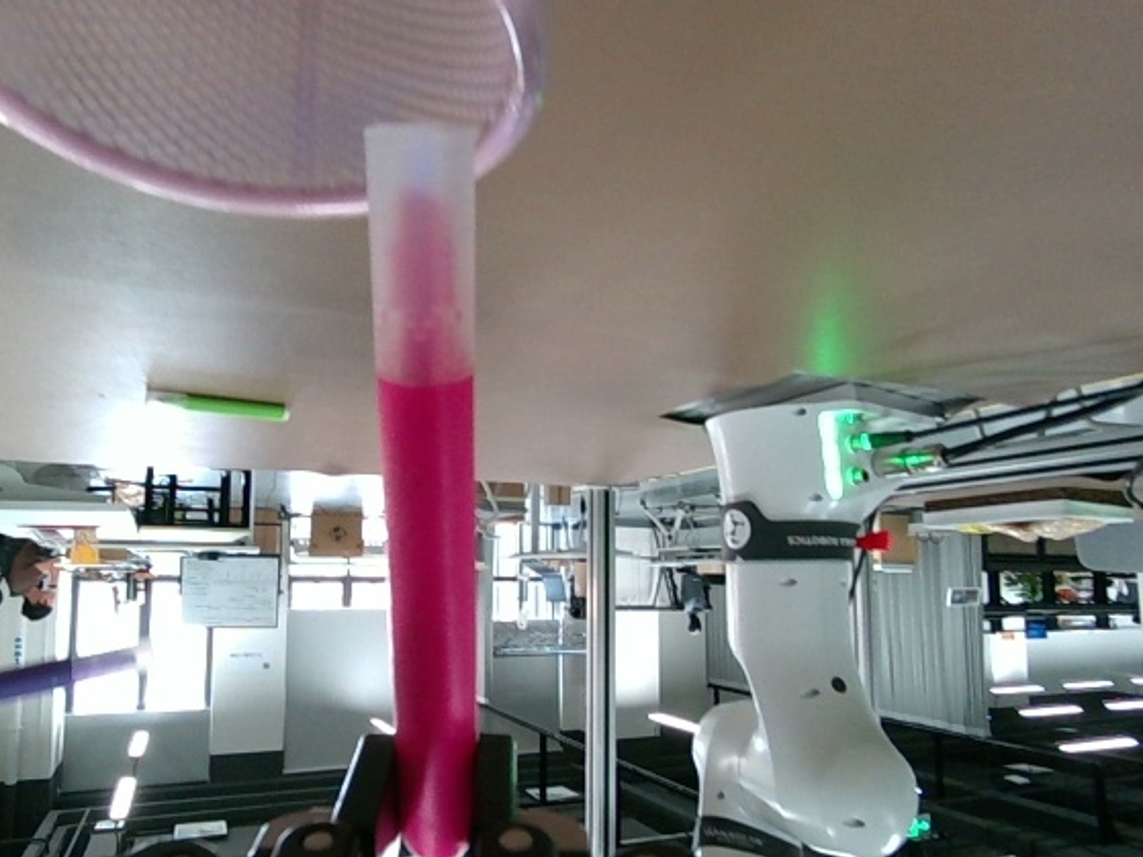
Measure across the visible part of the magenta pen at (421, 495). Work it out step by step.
Actual size ≈ 1.3 cm
Endpoints: (384, 496), (474, 495)
Apparent size = √((474 - 384)² + (496 - 495)²) = 90 px
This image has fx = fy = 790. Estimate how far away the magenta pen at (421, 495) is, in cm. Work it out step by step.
Distance = focal length · actual size / apparent size = 790 · 1.3 / 90 = 11.4 cm
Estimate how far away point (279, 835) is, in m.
0.122
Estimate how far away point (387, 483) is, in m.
0.118
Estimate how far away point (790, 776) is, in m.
0.627
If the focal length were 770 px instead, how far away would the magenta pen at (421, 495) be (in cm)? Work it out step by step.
Distance = focal length · actual size / apparent size = 770 · 1.3 / 90 = 11.1 cm
